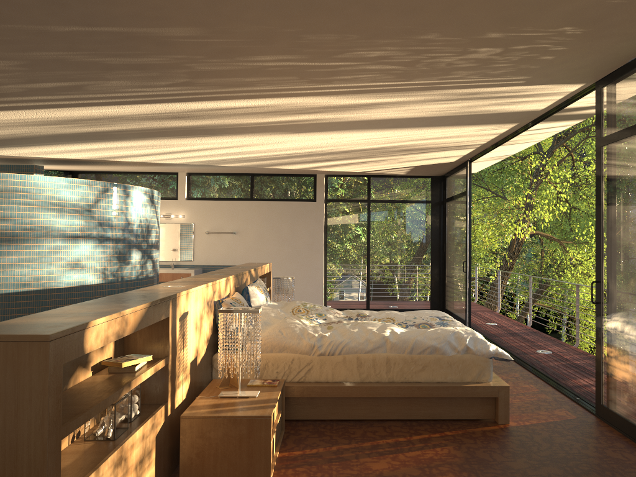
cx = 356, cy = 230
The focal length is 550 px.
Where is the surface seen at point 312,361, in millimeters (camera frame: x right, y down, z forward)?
(-311, 930, 3899)

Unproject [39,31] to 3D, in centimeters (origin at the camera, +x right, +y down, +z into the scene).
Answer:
(-112, -70, 194)

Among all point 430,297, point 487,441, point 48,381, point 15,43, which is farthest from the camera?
point 430,297

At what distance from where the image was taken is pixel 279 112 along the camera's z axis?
3.62 metres

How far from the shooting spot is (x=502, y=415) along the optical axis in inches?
152

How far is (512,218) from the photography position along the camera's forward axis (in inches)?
439

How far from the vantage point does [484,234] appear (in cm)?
1187

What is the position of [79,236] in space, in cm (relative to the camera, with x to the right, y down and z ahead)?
(-211, 5, 420)

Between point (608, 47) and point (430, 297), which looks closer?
point (608, 47)

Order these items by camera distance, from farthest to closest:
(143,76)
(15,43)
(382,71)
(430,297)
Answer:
(430,297) → (382,71) → (143,76) → (15,43)

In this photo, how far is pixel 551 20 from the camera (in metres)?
2.61

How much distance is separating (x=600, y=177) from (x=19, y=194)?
419 centimetres

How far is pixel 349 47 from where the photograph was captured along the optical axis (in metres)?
2.57

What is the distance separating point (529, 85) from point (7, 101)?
3.19 metres

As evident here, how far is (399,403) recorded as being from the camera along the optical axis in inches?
154

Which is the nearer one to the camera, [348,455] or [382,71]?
[382,71]

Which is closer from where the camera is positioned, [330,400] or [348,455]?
[348,455]

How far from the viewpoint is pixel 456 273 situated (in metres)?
8.86

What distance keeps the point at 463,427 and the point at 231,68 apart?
9.05 ft

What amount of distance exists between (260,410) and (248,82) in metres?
1.76

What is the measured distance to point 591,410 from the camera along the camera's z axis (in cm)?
415

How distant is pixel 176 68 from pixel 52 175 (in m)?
7.82

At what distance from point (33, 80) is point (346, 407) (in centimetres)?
277
